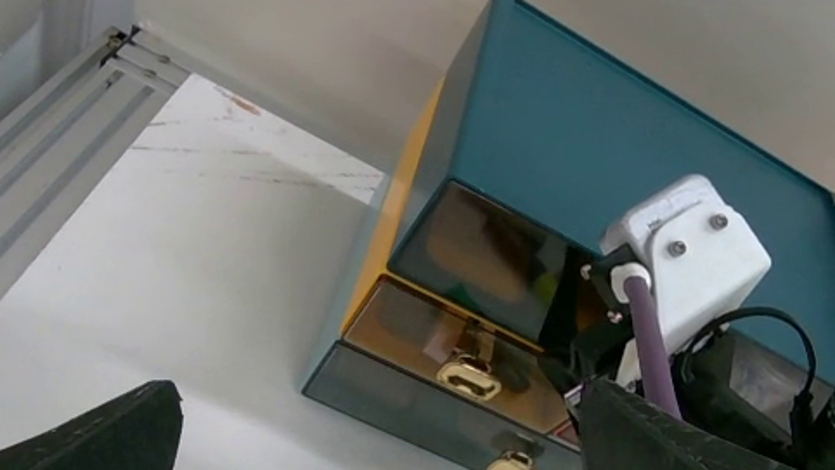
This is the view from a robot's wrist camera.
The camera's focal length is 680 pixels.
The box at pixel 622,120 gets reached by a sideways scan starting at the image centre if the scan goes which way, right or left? right
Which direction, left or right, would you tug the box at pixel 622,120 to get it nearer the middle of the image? left
